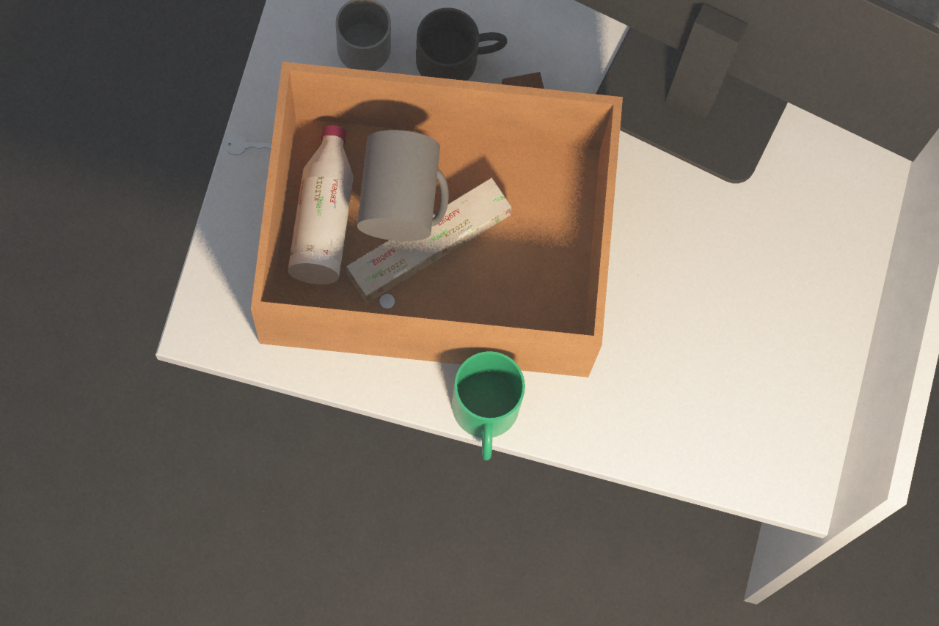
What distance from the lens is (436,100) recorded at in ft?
8.311

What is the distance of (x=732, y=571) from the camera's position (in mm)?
3137

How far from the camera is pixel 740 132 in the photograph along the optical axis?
8.703 feet

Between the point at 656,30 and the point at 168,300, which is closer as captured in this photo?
the point at 656,30

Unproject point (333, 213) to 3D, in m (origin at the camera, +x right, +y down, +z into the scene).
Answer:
(-0.163, -0.119, 2.546)

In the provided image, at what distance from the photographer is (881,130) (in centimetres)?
249.3

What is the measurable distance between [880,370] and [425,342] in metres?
0.532

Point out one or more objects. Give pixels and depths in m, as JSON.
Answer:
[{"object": "coin", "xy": [386, 301], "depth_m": 2.588}, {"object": "monitor", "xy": [768, 69], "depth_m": 2.486}]

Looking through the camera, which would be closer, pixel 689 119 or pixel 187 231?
pixel 689 119

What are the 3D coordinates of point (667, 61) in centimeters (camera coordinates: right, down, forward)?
(24.9, -31.5, 267.2)

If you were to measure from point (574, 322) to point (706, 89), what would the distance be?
1.060 ft

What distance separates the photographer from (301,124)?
8.667 feet

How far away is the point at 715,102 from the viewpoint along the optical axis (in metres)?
2.661

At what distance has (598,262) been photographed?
2.470 m

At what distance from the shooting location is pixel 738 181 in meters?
2.638

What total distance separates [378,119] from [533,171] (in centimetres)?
20.2

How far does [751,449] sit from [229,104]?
1.124 m

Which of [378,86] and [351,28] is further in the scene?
[351,28]
